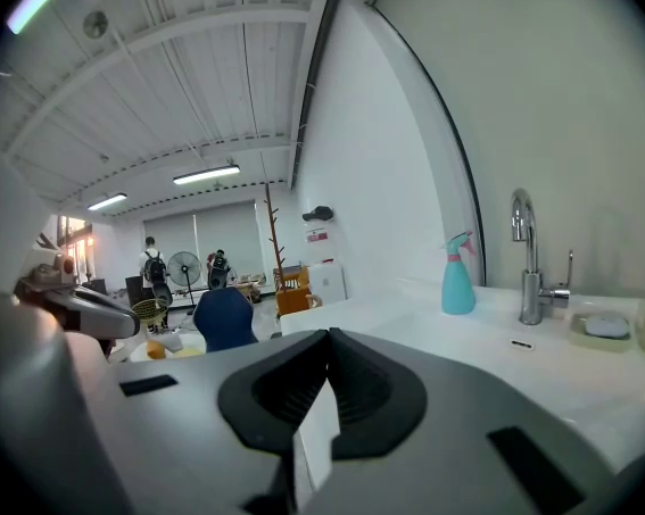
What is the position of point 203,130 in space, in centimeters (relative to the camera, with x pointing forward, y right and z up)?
(180.2, -173.8, 176.9)

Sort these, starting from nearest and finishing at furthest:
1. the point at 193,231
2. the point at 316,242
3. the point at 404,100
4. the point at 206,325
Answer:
1. the point at 404,100
2. the point at 206,325
3. the point at 316,242
4. the point at 193,231

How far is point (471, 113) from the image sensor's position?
13.50 inches

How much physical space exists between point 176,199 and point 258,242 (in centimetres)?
254.7

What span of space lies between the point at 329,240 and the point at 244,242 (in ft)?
10.822

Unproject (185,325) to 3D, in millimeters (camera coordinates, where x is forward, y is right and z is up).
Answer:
(2866, -2732, -1399)

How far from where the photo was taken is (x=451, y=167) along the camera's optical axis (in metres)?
0.458

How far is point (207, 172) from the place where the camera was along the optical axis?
2.396m

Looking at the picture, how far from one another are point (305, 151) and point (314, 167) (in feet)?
2.205

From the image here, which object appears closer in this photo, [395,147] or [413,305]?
[413,305]

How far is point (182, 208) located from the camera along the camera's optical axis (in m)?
3.686

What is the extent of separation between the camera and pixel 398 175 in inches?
23.67

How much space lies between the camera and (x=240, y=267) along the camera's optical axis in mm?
4161

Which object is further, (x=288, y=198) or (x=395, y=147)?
(x=288, y=198)

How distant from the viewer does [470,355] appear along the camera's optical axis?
28.0 centimetres

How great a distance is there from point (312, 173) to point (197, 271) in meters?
3.787

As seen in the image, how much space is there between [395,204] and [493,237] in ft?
1.296

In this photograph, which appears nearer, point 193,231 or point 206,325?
point 206,325

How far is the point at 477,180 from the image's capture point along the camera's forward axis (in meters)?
0.421

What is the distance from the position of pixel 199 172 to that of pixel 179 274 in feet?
8.291

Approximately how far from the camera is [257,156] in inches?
112.89

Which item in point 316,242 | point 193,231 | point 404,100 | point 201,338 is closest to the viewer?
point 404,100

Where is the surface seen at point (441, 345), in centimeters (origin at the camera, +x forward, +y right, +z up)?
(35.8, 29.9, -22.9)
